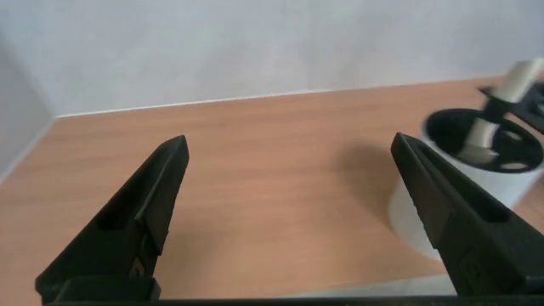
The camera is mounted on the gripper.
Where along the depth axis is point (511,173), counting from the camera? 31.7 centimeters
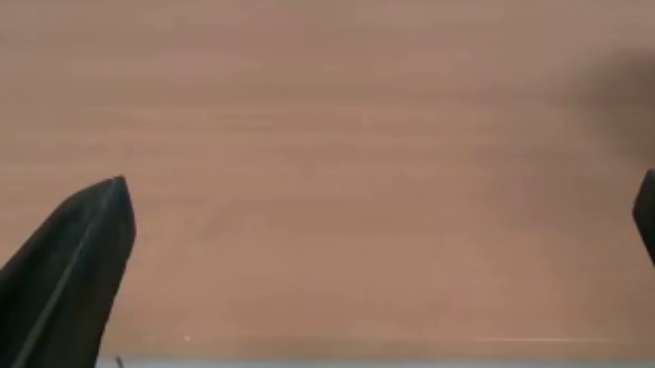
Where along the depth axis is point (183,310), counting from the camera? 37.6 centimeters
